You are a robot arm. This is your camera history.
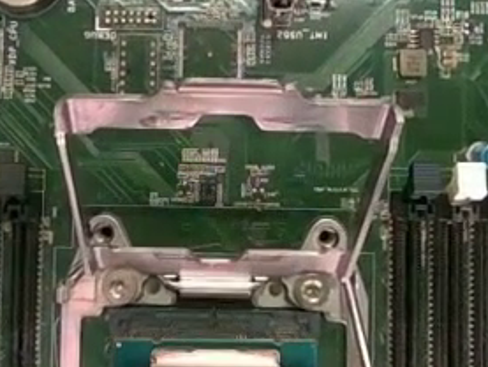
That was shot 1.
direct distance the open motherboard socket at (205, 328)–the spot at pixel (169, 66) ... 65 mm
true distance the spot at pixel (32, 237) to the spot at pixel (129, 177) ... 28 mm
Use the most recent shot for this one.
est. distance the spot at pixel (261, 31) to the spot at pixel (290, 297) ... 67 mm
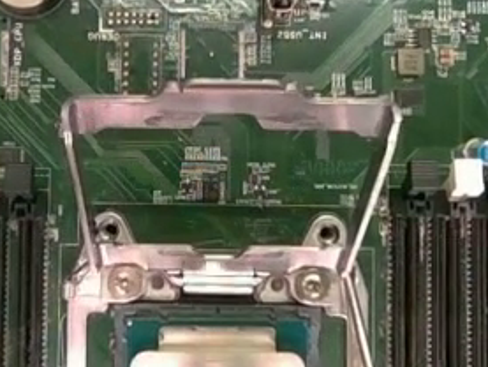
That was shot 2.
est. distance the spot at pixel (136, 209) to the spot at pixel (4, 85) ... 47 mm
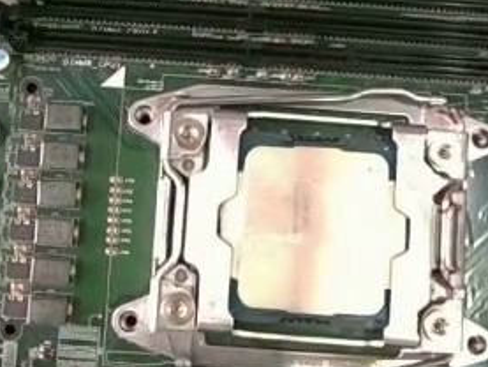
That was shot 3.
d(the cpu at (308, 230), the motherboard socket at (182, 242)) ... 33 mm
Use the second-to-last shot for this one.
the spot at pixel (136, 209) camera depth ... 178 mm
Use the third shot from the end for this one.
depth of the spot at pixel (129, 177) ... 175 mm
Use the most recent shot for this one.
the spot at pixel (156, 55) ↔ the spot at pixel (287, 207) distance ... 55 mm
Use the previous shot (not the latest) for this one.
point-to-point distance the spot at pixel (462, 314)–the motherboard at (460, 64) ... 63 mm
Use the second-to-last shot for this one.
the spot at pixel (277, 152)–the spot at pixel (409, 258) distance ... 42 mm
